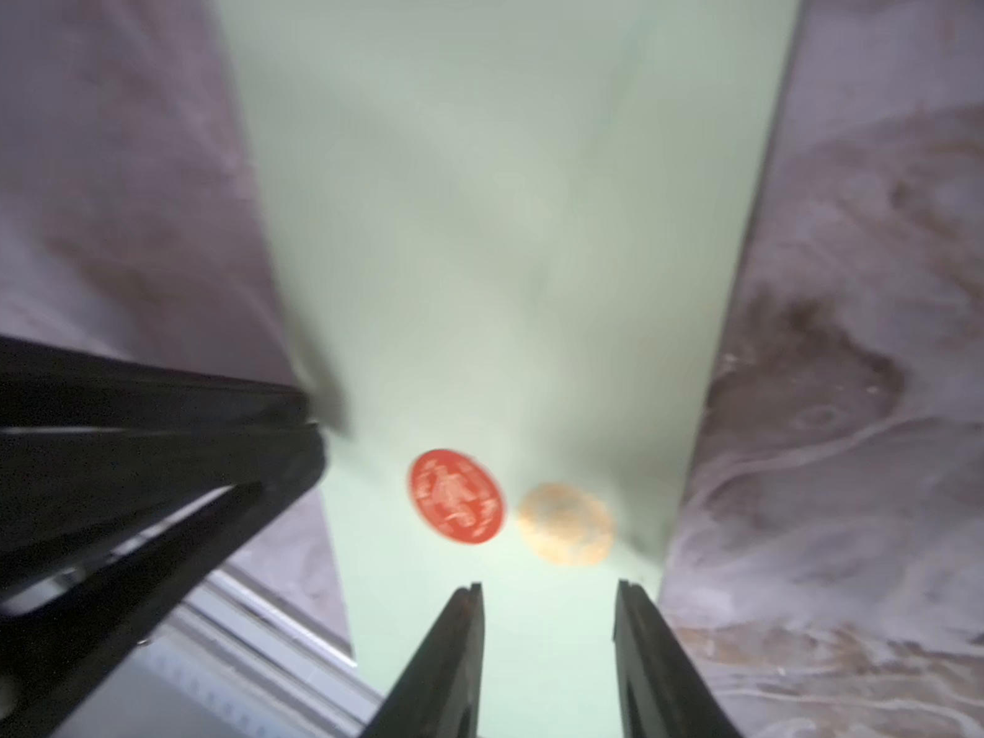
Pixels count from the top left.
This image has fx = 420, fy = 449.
- Relative to the red seal, does the light green envelope belong to the foreground or the background of the shot?
- The foreground
- With fake shallow focus locked on the nearest part of the scene, which of the red seal or the light green envelope would look crisper?
- The light green envelope
- Which of the red seal or the light green envelope would a wiper moving downward from the image's top border reach sooner?
- The light green envelope
